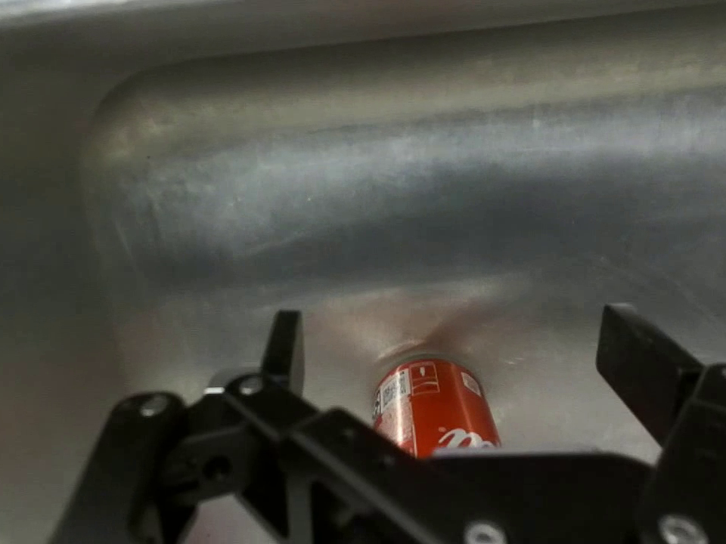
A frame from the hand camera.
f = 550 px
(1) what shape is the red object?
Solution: it's a cylinder.
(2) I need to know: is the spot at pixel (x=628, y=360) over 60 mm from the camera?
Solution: yes
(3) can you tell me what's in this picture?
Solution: a red can with white lettering sits in a metal basin that looks like a sink, with black gripper fingers in the foreground.
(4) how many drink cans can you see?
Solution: there's just one drink can in view.
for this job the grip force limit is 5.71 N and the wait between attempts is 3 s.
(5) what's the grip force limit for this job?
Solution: the grip force limit is 5.71 N.
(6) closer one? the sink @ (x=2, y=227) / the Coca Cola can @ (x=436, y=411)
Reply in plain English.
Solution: Looking at the sink @ (x=2, y=227) and the Coca Cola can @ (x=436, y=411), the camera sits closer to the sink.
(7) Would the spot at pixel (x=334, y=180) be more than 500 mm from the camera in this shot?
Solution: no
